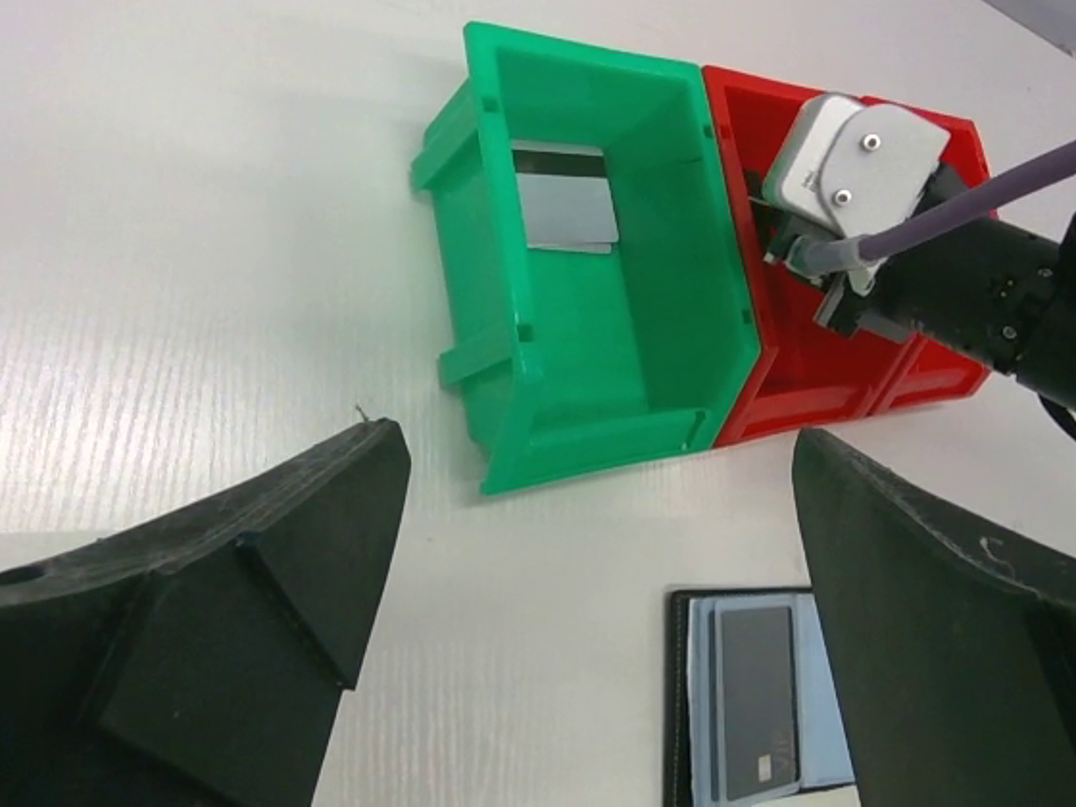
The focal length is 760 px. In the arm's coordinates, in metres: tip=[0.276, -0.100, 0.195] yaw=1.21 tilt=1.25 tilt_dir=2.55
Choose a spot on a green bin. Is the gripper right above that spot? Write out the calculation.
Green bin: at (588, 364)
Going straight down, the gripper lands at: (352, 501)
Gap right in the picture ≈ 0.104 m
Gap up in the picture ≈ 0.071 m
Picture right, in the arm's axes = (cos(yaw), sin(yaw)) = (cos(1.21), sin(1.21)) = (0.353, 0.936)
Picture up, in the arm's axes = (-sin(yaw), cos(yaw)) = (-0.936, 0.353)
Move = gap right × picture right + gap up × picture up = 0.104 × (0.353, 0.936) + 0.071 × (-0.936, 0.353) = (-0.030, 0.122) m
Target = tip + move = (0.276, -0.100) + (-0.030, 0.122) = (0.246, 0.022) m
Length of the move = √((-0.030)² + 0.122²) = 0.126 m
Lined up (within 0.02 m)? 0.126 ≥ 0.02, so no
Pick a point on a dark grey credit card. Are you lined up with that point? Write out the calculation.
Dark grey credit card: at (756, 667)
Going straight down, the gripper lands at: (352, 501)
Gap right in the picture ≈ 0.204 m
Gap up in the picture ≈ -0.071 m
Picture right, in the arm's axes = (cos(yaw), sin(yaw)) = (cos(1.21), sin(1.21)) = (0.353, 0.936)
Picture up, in the arm's axes = (-sin(yaw), cos(yaw)) = (-0.936, 0.353)
Move = gap right × picture right + gap up × picture up = 0.204 × (0.353, 0.936) + (-0.071) × (-0.936, 0.353) = (0.138, 0.166) m
Target = tip + move = (0.276, -0.100) + (0.138, 0.166) = (0.414, 0.066) m
Length of the move = √(0.138² + 0.166²) = 0.216 m
Lined up (within 0.02 m)? 0.216 ≥ 0.02, so no
